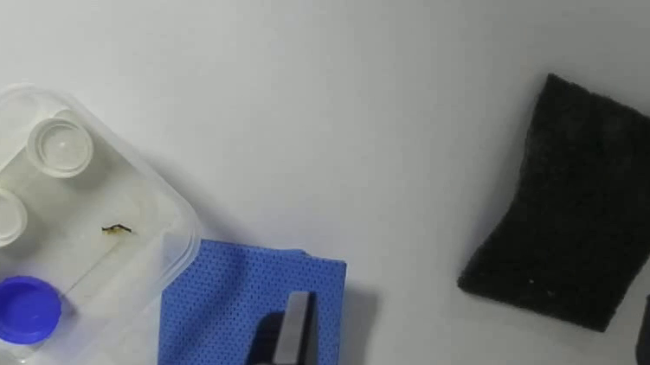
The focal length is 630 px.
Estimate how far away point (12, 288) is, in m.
0.360
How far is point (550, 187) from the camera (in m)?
0.390
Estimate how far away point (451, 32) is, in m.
0.359
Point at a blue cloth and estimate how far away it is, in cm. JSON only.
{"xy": [231, 288], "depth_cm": 36.6}
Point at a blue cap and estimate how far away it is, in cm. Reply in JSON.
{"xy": [19, 312], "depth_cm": 36.5}
